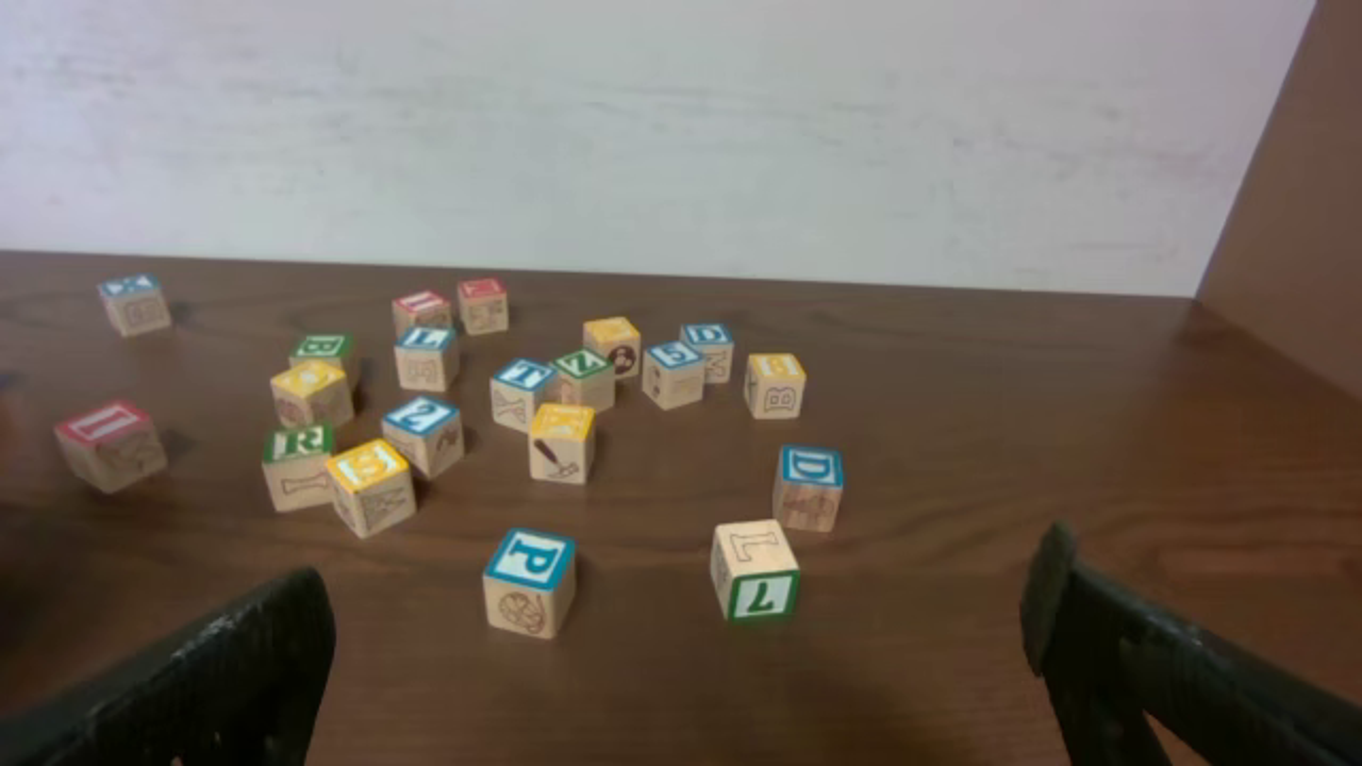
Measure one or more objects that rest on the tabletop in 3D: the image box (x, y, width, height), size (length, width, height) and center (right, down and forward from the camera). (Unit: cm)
- wooden alphabet block: [483, 530, 94, 108], [3.2, 2.9, 3.2], [-6.0, 8.6, 28.8] cm
- wooden alphabet block: [711, 519, 89, 102], [3.3, 2.7, 3.2], [3.1, 8.4, 30.3] cm

